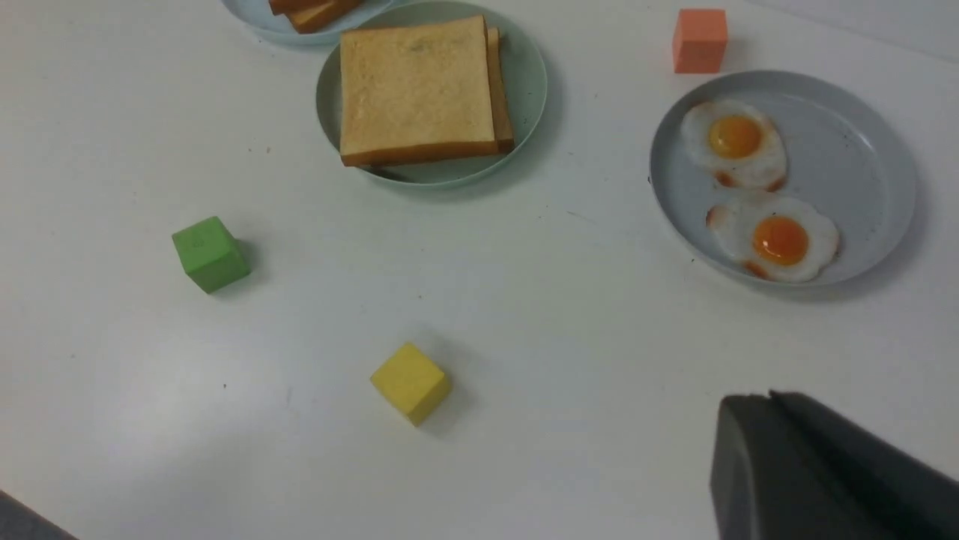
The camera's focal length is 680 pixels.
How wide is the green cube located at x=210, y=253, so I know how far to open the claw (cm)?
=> Around 4.2 cm
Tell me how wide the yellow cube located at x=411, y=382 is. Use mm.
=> Around 45 mm
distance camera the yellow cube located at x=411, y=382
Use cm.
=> Around 42.8 cm
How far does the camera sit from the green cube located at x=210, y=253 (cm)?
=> Around 47.6 cm
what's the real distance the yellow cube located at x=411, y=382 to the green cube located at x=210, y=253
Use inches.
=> Around 6.9 in
